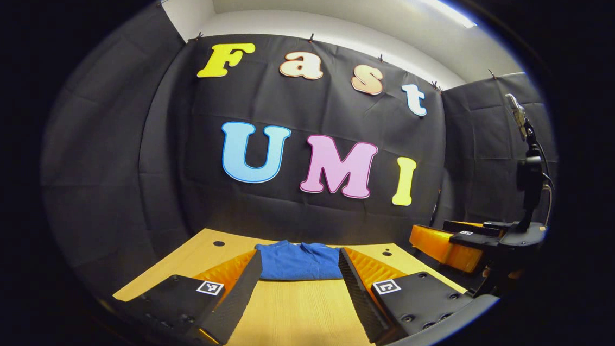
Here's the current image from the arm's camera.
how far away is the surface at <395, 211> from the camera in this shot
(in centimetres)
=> Roughly 82.8cm.
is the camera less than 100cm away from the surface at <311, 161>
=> Yes.
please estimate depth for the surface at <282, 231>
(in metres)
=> That's 0.824m.
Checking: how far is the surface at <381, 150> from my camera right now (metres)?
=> 0.836m or so.
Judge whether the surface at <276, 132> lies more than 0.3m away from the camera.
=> Yes.
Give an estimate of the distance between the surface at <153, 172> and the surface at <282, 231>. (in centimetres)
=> Estimated: 76.6cm.
